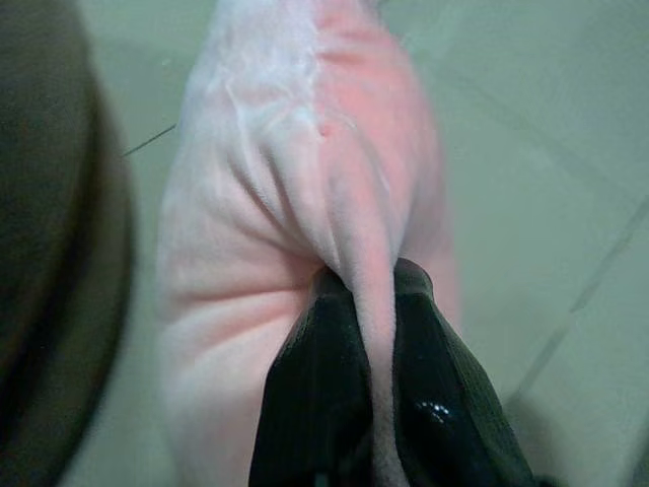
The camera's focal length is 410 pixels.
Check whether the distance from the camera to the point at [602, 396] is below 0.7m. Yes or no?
yes
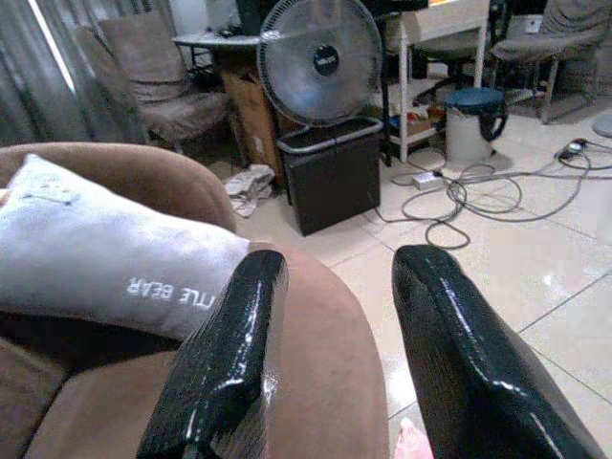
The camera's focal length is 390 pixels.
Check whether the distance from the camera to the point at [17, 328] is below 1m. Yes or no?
yes
